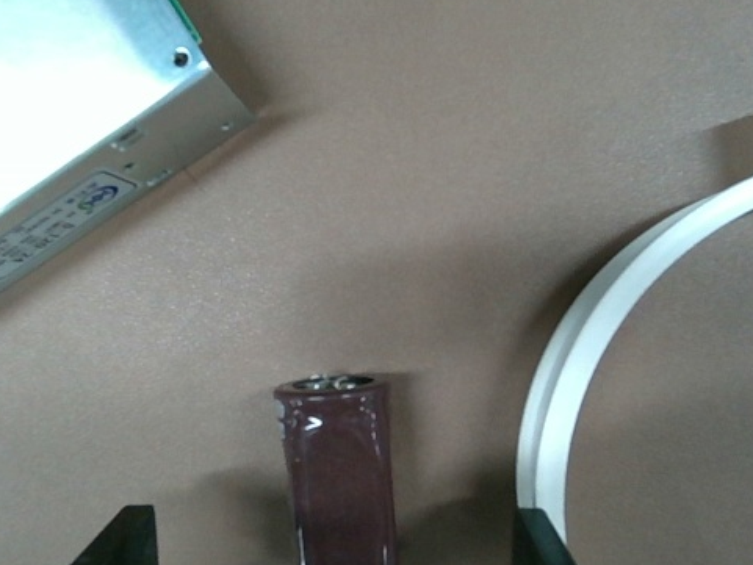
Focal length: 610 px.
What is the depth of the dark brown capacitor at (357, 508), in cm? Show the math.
Real size ≈ 2.5 cm
Opposite edges: (293, 513), (393, 506)
Apparent size = √((393 − 293)² + (513 − 506)²) = 100 px
Depth = focal length × real size ÷ apparent size = 610 × 2.5 ÷ 100 = 15.2 cm
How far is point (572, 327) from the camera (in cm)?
15.5
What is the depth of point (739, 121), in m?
0.163
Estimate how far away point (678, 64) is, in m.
0.163
